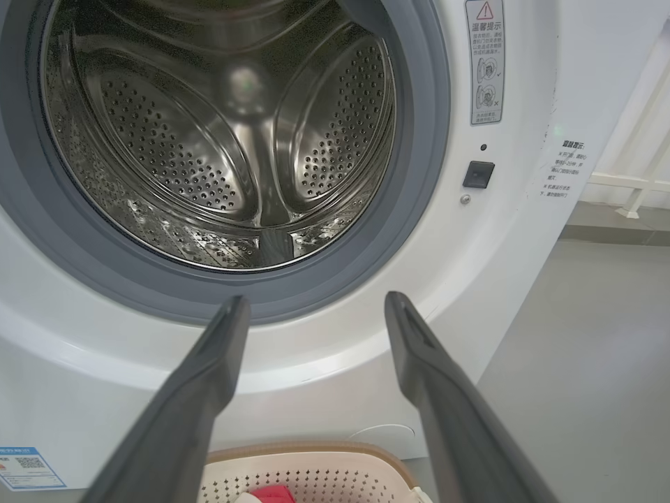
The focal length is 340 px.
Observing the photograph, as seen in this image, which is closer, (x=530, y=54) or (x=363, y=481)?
(x=530, y=54)

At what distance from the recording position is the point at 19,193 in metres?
0.244

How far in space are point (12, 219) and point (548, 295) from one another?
1378 mm

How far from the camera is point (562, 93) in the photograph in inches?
9.28

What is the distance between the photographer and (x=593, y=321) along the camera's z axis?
43.33 inches

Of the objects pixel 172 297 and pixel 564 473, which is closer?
pixel 172 297

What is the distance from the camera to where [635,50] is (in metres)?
0.219

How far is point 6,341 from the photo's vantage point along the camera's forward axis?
306mm

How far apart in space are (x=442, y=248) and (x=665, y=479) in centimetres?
83.6

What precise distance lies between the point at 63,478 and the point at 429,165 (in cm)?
60.3

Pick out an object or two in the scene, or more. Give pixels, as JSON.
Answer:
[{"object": "drum", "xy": [263, 172]}]

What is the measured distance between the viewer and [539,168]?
0.267 m

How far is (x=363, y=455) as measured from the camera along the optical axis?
41.6 centimetres

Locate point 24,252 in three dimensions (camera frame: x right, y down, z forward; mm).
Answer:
(-262, 0, 271)

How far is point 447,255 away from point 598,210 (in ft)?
5.027

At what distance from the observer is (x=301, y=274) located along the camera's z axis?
364 millimetres

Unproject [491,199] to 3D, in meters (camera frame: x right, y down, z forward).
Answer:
(0.136, -0.045, 0.295)

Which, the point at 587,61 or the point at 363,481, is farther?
the point at 363,481
